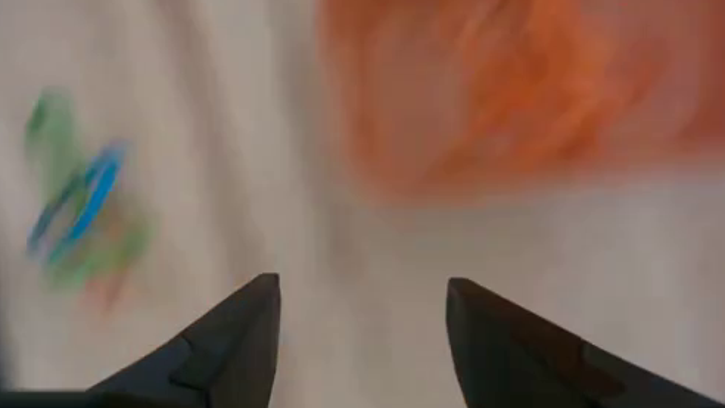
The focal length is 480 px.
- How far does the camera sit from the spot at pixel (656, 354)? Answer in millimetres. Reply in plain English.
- The distance between the lens and the spot at pixel (656, 354) is 213mm.
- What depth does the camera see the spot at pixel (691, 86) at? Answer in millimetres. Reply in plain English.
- Seen from the camera, the spot at pixel (691, 86) lies at a depth of 202mm.
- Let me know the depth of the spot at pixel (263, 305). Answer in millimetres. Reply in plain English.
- The spot at pixel (263, 305) sits 83mm from the camera.
